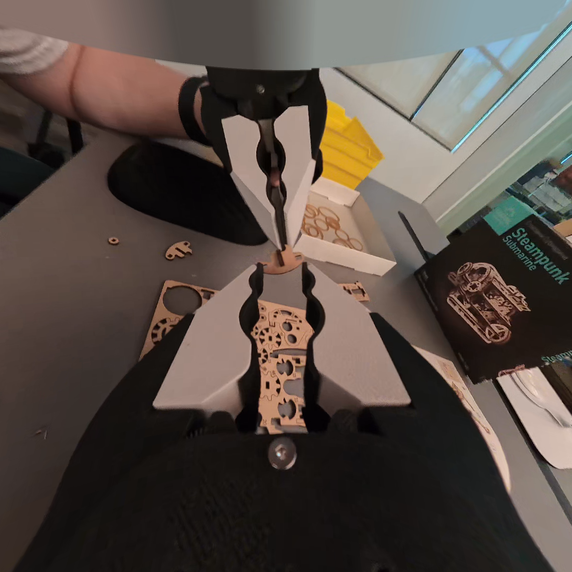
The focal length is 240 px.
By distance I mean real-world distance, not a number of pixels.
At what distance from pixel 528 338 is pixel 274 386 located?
305 millimetres

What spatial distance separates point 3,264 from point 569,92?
150.13 inches

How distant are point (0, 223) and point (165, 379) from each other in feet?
0.735

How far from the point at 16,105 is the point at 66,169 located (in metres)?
1.752

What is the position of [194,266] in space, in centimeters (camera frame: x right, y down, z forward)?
(-9.1, -2.0, 23.7)

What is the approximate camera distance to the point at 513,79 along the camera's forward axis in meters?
2.390

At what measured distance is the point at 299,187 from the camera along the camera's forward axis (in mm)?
162

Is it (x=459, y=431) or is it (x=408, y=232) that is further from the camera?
(x=408, y=232)

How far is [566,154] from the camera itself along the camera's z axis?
9.715 ft

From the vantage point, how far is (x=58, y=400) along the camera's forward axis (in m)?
0.139

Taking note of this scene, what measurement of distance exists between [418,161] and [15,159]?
11.403 ft

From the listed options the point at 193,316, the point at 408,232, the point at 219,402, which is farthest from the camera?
the point at 408,232

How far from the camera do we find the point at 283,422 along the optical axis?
0.606ft

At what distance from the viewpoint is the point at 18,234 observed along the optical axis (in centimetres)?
18.2

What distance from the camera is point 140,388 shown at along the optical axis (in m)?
0.067

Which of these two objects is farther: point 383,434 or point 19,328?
point 19,328

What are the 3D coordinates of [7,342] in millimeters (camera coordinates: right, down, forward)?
(-167, 34, 144)

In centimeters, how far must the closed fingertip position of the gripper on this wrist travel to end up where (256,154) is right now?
8.2

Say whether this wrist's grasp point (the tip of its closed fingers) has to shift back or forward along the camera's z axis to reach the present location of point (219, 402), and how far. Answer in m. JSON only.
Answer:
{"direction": "back", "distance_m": 0.088}

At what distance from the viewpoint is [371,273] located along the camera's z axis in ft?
1.246

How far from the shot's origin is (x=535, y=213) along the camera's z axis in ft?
1.007

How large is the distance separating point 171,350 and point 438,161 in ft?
12.212

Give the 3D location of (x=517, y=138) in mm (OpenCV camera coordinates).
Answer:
(2371, -1508, 2457)

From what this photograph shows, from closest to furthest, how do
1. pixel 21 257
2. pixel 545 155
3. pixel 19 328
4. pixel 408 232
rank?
pixel 19 328 < pixel 21 257 < pixel 408 232 < pixel 545 155

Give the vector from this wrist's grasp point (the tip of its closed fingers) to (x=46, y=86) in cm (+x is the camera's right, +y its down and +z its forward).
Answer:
(-25.6, -20.2, 10.6)

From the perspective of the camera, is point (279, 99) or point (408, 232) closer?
point (279, 99)

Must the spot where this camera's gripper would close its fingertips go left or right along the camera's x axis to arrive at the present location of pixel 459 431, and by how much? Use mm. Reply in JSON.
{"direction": "right", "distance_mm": 43}
